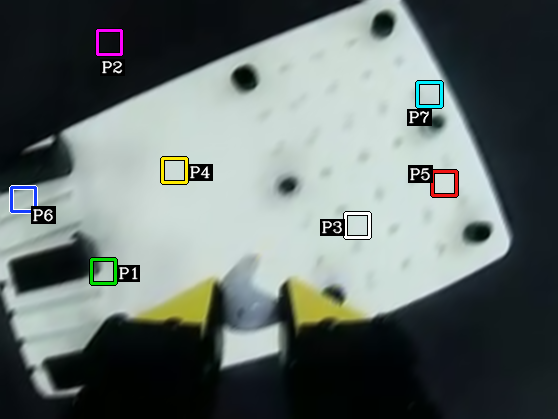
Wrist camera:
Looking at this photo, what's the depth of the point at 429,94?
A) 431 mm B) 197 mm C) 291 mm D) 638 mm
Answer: B
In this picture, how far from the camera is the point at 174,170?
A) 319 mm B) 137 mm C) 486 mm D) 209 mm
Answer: D
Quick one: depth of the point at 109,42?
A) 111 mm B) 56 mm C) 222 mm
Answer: C
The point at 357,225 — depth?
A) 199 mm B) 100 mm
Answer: A
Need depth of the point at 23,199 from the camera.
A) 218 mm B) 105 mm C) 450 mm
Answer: A
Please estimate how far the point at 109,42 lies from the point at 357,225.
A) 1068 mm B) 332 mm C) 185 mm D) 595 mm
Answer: C
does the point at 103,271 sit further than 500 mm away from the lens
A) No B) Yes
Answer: A
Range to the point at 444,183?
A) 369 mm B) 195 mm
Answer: B
